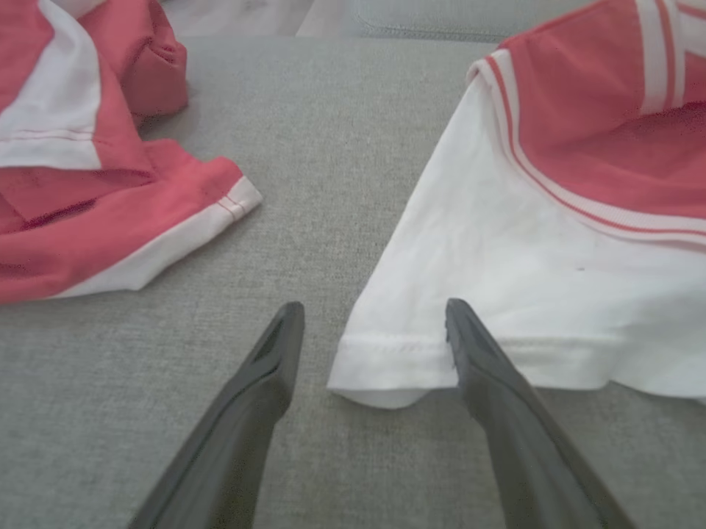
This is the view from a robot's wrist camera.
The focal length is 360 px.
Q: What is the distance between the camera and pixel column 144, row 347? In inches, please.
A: 4.8in.
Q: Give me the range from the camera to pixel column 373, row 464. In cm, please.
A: 9.9cm.
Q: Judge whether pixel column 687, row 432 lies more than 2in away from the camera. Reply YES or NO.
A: YES.
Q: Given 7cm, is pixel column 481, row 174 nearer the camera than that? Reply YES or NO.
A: NO.
